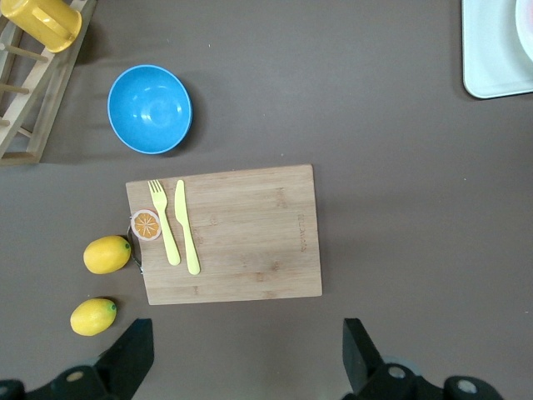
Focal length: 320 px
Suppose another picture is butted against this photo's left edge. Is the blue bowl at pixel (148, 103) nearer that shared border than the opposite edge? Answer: yes
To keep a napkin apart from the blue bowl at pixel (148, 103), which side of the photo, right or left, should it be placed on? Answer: right
